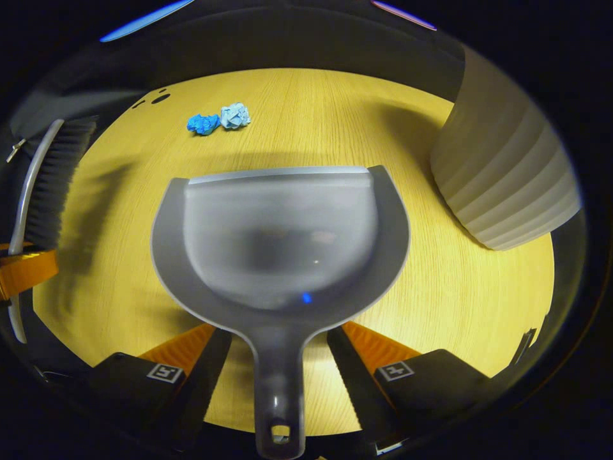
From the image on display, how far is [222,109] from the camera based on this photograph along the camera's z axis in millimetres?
207

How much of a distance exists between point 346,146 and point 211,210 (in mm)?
171

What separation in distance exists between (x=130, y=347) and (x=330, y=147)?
0.329 metres

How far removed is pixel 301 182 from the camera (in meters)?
0.172

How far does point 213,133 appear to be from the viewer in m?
0.223

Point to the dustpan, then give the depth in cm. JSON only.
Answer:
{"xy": [280, 243], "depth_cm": 16.0}

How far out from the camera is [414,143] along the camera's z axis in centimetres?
23.8

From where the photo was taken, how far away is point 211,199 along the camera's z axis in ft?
0.539

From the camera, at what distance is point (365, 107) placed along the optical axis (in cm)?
26.9

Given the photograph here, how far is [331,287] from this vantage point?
5.83 inches

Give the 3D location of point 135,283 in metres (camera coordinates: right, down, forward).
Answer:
(-0.163, 0.059, 0.141)

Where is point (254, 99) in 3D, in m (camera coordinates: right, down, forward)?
(-0.074, -0.245, 0.264)

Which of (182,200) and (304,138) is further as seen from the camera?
(304,138)

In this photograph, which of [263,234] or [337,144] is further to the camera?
[337,144]

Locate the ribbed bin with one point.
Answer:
[503,185]

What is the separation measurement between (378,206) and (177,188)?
178 mm

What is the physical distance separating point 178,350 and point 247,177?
155mm

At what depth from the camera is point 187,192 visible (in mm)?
162

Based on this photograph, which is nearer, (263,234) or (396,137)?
(263,234)
